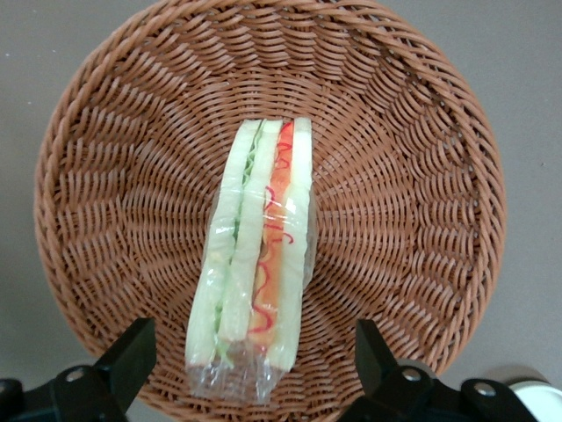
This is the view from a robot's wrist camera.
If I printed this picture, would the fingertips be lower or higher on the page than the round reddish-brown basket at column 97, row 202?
lower
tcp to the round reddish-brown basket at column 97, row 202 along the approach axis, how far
88mm
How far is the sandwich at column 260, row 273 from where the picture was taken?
161mm
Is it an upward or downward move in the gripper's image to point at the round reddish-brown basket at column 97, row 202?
up
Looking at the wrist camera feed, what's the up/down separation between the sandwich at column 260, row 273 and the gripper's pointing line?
up by 25mm
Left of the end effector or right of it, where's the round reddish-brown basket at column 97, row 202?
left
